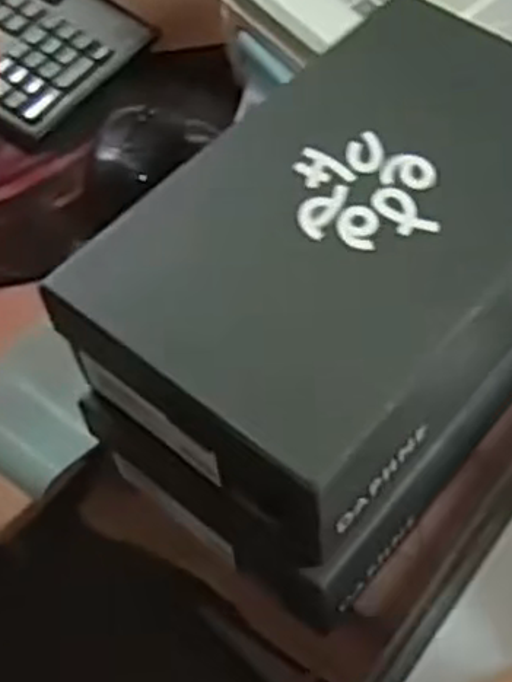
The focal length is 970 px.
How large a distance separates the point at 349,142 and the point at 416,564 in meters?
0.258

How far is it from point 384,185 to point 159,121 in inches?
12.15

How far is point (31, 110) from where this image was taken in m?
0.780

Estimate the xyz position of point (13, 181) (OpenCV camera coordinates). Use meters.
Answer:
(-0.190, -0.126, 0.777)

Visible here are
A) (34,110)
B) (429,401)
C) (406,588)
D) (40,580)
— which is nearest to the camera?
(429,401)

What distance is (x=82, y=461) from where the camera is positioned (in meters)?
0.629

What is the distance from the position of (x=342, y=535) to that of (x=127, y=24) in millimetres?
509

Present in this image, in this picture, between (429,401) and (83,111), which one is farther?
(83,111)

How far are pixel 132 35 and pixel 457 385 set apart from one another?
17.54 inches

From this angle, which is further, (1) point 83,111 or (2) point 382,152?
(1) point 83,111

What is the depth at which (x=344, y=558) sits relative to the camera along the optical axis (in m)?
0.491

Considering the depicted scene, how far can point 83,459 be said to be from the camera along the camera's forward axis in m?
0.623

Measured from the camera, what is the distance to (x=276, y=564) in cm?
52.2

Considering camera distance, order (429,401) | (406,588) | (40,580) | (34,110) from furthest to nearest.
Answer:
(40,580) → (34,110) → (406,588) → (429,401)

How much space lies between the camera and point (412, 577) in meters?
0.587

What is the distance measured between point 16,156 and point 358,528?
464 millimetres

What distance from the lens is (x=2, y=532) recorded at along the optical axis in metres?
0.622

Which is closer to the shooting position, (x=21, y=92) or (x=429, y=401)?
(x=429, y=401)

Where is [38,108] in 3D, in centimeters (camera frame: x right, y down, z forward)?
(-17.1, -18.5, 78.0)

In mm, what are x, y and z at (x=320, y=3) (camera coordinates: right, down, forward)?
(46, -242, 687)

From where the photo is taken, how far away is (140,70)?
0.840 metres

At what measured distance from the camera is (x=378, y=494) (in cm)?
49.2

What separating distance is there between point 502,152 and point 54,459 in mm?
336
